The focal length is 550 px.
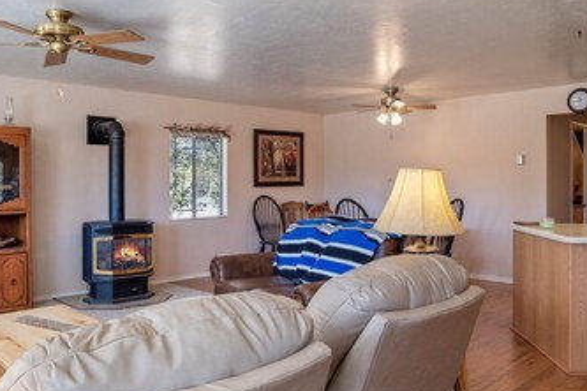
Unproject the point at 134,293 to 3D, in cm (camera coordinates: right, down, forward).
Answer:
(-164, 102, 586)

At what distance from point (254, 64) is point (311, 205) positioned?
3612 mm

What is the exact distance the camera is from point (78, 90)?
6068mm

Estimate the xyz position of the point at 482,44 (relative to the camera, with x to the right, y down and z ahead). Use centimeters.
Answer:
(144, -115, 407)

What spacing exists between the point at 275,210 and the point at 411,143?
7.05 ft

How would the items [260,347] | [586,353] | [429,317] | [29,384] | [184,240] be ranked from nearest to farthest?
1. [29,384]
2. [260,347]
3. [429,317]
4. [586,353]
5. [184,240]

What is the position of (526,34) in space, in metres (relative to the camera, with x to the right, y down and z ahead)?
(1.65, -1.14, 3.76)

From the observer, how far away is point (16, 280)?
5.31 meters

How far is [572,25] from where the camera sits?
353 cm

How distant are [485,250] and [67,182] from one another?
16.1 feet

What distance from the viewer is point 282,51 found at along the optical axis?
173 inches

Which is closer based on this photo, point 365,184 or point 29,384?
point 29,384

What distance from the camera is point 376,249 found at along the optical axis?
3670 mm

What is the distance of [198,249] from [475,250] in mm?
3517

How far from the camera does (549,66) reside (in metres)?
4.81

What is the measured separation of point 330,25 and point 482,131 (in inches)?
144

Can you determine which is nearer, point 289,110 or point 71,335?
point 71,335

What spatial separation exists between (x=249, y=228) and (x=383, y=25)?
4.57 m

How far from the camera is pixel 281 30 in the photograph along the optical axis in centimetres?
378

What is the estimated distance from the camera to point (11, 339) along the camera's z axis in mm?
2895

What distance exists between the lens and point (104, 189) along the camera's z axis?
6.34 metres

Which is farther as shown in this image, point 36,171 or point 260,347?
point 36,171

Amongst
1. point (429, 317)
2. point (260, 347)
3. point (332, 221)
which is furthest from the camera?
point (332, 221)
